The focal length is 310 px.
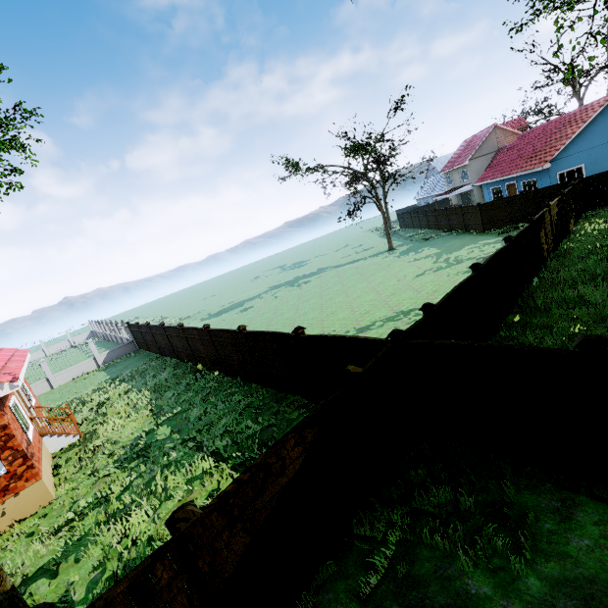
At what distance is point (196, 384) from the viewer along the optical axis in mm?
14374

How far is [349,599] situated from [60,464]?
11868 mm

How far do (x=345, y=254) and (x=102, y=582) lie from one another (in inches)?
1639

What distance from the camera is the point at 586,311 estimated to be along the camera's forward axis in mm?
9094

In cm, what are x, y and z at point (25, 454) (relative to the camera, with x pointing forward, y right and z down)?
(913, -793, 430)

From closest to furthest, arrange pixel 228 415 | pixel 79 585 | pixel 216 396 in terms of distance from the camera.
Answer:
pixel 79 585 → pixel 228 415 → pixel 216 396

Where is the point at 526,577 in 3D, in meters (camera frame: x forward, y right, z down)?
(4.08, 2.89, 3.54)

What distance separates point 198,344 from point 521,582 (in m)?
14.1

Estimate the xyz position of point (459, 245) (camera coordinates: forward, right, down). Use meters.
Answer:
(24.30, 12.17, -4.56)

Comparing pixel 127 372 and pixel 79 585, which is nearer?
pixel 79 585

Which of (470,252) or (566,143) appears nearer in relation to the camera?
(470,252)

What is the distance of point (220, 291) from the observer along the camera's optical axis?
5267 cm

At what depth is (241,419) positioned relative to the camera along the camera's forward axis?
33.0 feet

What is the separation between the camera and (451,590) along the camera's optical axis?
4.21 meters

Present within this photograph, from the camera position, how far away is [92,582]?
6300 millimetres

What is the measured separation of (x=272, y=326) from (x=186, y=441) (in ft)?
34.4

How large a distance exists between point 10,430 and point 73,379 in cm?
1805

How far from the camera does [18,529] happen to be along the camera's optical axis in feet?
28.7

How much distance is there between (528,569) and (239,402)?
8.84 m

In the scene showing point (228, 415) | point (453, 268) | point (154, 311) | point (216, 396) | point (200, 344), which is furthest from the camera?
point (154, 311)

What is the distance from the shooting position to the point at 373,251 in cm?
3797

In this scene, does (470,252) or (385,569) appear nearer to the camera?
(385,569)

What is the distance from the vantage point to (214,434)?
9715 mm
